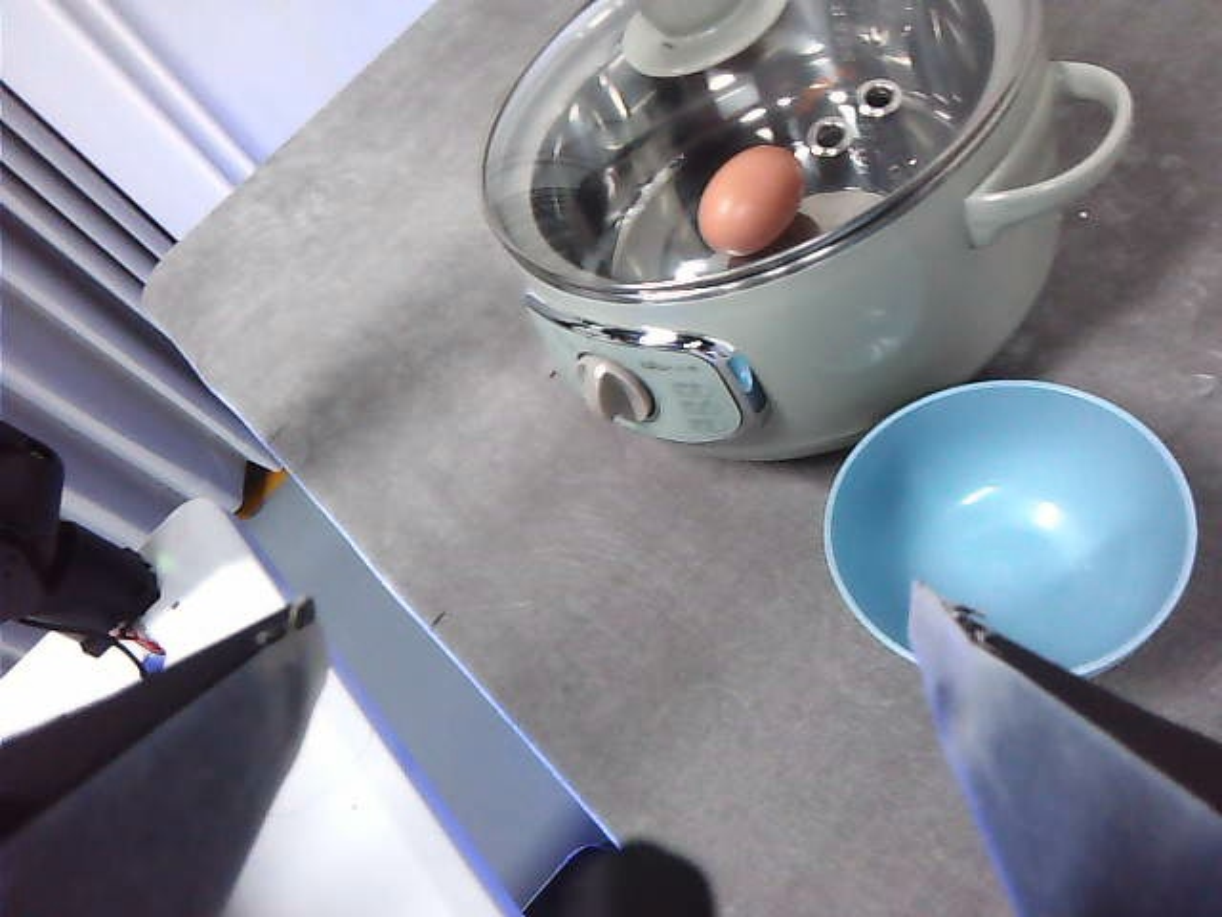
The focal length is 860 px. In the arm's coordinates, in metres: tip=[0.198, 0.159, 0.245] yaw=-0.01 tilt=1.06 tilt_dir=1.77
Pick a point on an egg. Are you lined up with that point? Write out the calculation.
Egg: at (753, 195)
Spot straight below the gripper: (846, 908)
Offset right in the picture ≈ 0.012 m (measured parallel to the ground, though from here the point appears left of the landing spot)
Offset up in the picture ≈ 0.279 m
Picture right, in the arm's axes = (cos(yaw), sin(yaw)) = (cos(-0.01), sin(-0.01)) = (1.000, -0.010)
Picture up, in the arm's axes = (-sin(yaw), cos(yaw)) = (0.010, 1.000)
Move = offset right × picture right + offset up × picture up = 0.012 × (1.000, -0.010) + 0.279 × (0.010, 1.000) = (0.015, 0.279) m
Goal = tip + move = (0.198, 0.159) + (0.015, 0.279) = (0.213, 0.438) m
Length of the move = √(0.015² + 0.279²) = 0.279 m
Lined up (within 0.02 m)? 0.279 ≥ 0.02, so no
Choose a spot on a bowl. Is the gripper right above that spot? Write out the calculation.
Bowl: at (1024, 497)
Spot straight below the gripper: (846, 908)
Offset right in the picture ≈ 0.095 m
Offset up in the picture ≈ 0.139 m
Picture right, in the arm's axes = (cos(yaw), sin(yaw)) = (cos(-0.01), sin(-0.01)) = (1.000, -0.010)
Picture up, in the arm's axes = (-sin(yaw), cos(yaw)) = (0.010, 1.000)
Move = offset right × picture right + offset up × picture up = 0.095 × (1.000, -0.010) + 0.139 × (0.010, 1.000) = (0.096, 0.138) m
Goal = tip + move = (0.198, 0.159) + (0.096, 0.138) = (0.294, 0.297) m
Length of the move = √(0.096² + 0.138²) = 0.168 m
Lined up (within 0.02 m)? 0.168 ≥ 0.02, so no
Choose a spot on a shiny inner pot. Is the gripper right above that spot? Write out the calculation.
Shiny inner pot: at (867, 86)
Spot straight below the gripper: (846, 908)
Offset right in the picture ≈ 0.073 m
Offset up in the picture ≈ 0.340 m
Picture right, in the arm's axes = (cos(yaw), sin(yaw)) = (cos(-0.01), sin(-0.01)) = (1.000, -0.010)
Picture up, in the arm's axes = (-sin(yaw), cos(yaw)) = (0.010, 1.000)
Move = offset right × picture right + offset up × picture up = 0.073 × (1.000, -0.010) + 0.340 × (0.010, 1.000) = (0.076, 0.339) m
Goal = tip + move = (0.198, 0.159) + (0.076, 0.339) = (0.274, 0.498) m
Length of the move = √(0.076² + 0.339²) = 0.347 m
Lined up (within 0.02 m)? 0.347 ≥ 0.02, so no
